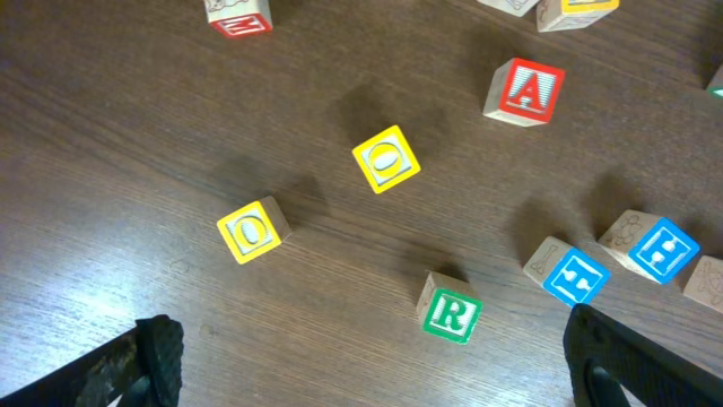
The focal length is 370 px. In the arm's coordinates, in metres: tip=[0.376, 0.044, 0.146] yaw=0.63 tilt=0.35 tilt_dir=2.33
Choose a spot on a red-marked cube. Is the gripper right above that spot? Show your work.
Red-marked cube: at (240, 17)
Going straight down, the gripper lands at: (371, 230)
Gap right in the picture: about -0.075 m
Gap up in the picture: about 0.128 m
Picture right, in the arm's axes = (cos(yaw), sin(yaw)) = (cos(0.63), sin(0.63)) = (0.808, 0.589)
Picture up, in the arm's axes = (-sin(yaw), cos(yaw)) = (-0.589, 0.808)
Move = gap right * picture right + gap up * picture up = -0.075 * (0.808, 0.589) + 0.128 * (-0.589, 0.808) = (-0.136, 0.059) m
New position = tip + move = (0.376, 0.044) + (-0.136, 0.059) = (0.240, 0.103) m
Distance to move = sqrt((-0.136)^2 + 0.059^2) = 0.148 m
Lined up (within 0.02 m)? 0.148 >= 0.02, so no
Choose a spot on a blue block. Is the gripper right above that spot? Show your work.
Blue block: at (667, 249)
Going straight down, the gripper lands at: (371, 230)
Gap right in the picture: about 0.173 m
Gap up in the picture: about -0.004 m
Picture right, in the arm's axes = (cos(yaw), sin(yaw)) = (cos(0.63), sin(0.63)) = (0.808, 0.589)
Picture up, in the arm's axes = (-sin(yaw), cos(yaw)) = (-0.589, 0.808)
Move = gap right * picture right + gap up * picture up = 0.173 * (0.808, 0.589) + (-0.004) * (-0.589, 0.808) = (0.142, 0.099) m
New position = tip + move = (0.376, 0.044) + (0.142, 0.099) = (0.518, 0.143) m
Distance to move = sqrt(0.142^2 + 0.099^2) = 0.173 m
Lined up (within 0.02 m)? 0.173 >= 0.02, so no
